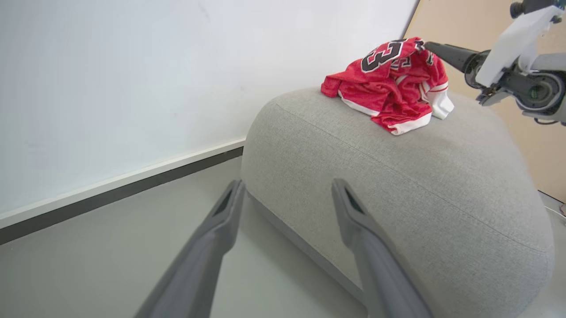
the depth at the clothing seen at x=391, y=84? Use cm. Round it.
37 cm

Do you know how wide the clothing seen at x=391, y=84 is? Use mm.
177 mm

